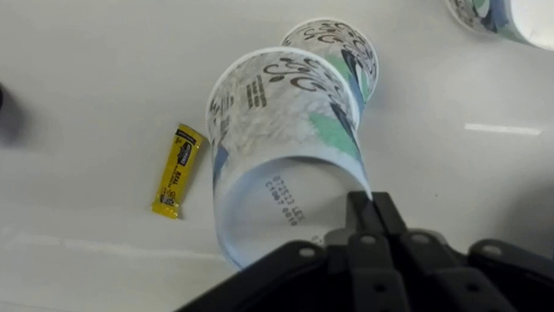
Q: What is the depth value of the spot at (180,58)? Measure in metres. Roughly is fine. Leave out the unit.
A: 0.39
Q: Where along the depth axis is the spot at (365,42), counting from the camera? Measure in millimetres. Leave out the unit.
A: 346
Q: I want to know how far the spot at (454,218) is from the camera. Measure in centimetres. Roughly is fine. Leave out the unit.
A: 42
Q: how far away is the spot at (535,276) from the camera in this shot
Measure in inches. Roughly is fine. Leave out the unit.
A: 4
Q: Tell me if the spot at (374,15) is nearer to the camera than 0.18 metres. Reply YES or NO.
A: NO
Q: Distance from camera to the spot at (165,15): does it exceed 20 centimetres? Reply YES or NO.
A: YES
